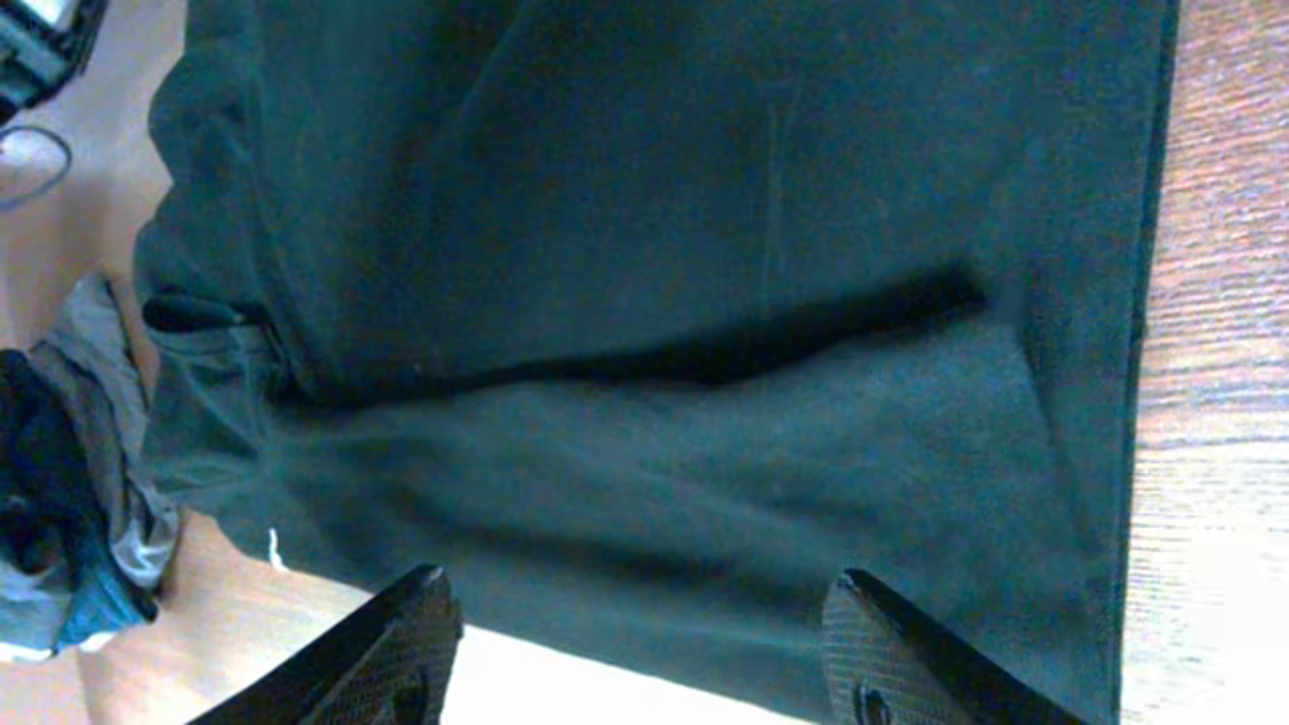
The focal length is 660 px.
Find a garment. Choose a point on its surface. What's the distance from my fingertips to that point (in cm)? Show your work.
Where the fingertips would meet: at (637, 600), depth ≈ 9.5 cm
Garment: at (83, 363), depth ≈ 59.0 cm
Ahead = object depth - fingertip depth = 59.0 - 9.5 = 49.5 cm
Right of the fingertips ≈ -50.6 cm
Down from the fingertips ≈ -3.2 cm
Straight-line distance = sqrt(ahead^2 + right^2 + down^2) = sqrt(49.5^2 + (-50.6)^2 + (-3.2)^2) = 70.9 cm
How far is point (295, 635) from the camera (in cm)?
46.0
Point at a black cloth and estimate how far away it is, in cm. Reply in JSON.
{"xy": [641, 284], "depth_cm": 24.9}
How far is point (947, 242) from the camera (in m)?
0.187
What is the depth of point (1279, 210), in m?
0.147
